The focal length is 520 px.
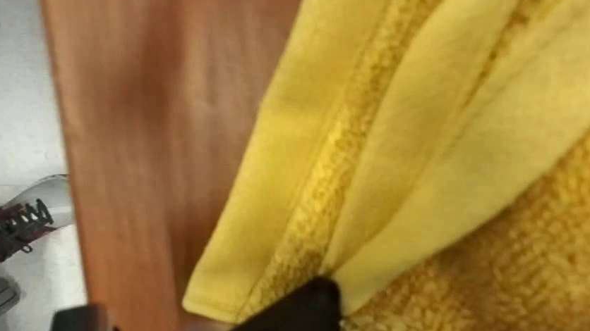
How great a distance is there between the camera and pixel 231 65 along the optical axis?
0.13 meters

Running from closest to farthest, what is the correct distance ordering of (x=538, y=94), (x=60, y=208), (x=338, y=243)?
1. (x=538, y=94)
2. (x=338, y=243)
3. (x=60, y=208)

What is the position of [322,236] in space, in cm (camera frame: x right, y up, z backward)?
(0.7, -1.9, -13.3)

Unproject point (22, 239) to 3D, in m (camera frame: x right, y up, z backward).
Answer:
(-0.468, -0.131, -0.952)

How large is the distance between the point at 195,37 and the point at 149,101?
21 mm

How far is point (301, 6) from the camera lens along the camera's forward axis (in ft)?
0.41

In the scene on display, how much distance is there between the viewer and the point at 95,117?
14.2cm

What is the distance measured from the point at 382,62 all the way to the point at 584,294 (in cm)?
7.0

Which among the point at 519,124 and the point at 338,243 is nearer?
the point at 519,124

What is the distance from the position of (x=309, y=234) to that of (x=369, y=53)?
0.158ft

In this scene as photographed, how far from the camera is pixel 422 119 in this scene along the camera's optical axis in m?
0.12

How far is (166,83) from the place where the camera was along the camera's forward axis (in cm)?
13.7

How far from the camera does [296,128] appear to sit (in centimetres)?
13.0

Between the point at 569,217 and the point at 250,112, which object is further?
the point at 250,112

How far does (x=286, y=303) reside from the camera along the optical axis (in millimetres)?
117

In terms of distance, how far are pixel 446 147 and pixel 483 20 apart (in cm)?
2.9

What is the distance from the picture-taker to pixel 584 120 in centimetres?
10.3

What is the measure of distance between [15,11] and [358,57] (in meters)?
0.94

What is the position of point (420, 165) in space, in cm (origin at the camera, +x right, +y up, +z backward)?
(3.0, 0.0, -12.0)

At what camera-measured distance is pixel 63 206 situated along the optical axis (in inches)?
37.01

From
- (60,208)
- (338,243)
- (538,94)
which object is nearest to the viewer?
(538,94)

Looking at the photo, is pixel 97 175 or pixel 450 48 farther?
pixel 97 175
